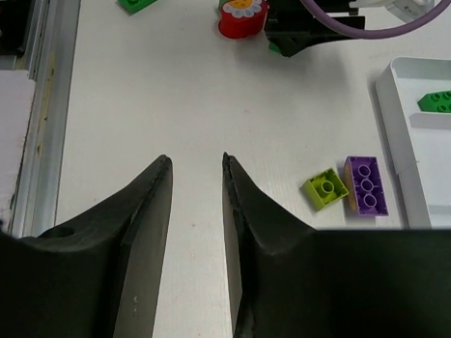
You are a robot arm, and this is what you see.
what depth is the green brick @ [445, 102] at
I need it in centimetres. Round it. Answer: about 45 centimetres
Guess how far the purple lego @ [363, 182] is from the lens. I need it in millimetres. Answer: about 394 millimetres
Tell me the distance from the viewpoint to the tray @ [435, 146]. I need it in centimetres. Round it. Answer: about 44 centimetres
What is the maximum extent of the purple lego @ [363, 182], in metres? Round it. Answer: about 0.06 metres
